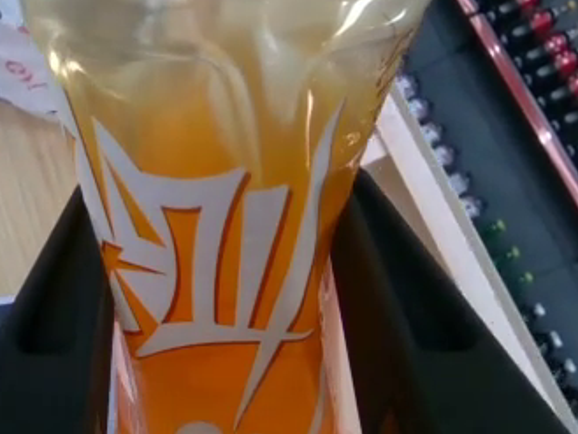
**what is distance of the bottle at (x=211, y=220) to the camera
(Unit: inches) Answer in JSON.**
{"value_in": 3}

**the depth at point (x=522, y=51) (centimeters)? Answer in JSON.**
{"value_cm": 191}

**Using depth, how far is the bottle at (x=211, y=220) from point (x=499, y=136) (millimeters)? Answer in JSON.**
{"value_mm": 2030}

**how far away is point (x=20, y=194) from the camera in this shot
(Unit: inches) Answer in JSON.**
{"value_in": 11}

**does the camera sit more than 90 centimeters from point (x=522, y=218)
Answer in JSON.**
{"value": true}

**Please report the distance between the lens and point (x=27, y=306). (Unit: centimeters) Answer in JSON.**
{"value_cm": 8}

